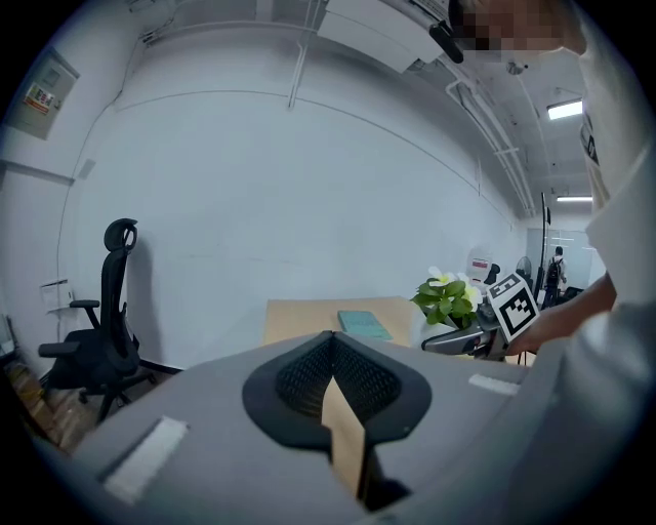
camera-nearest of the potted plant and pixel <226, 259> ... potted plant
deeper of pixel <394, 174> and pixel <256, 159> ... pixel <394, 174>
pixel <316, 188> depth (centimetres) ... 90.1
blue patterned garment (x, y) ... not in the image
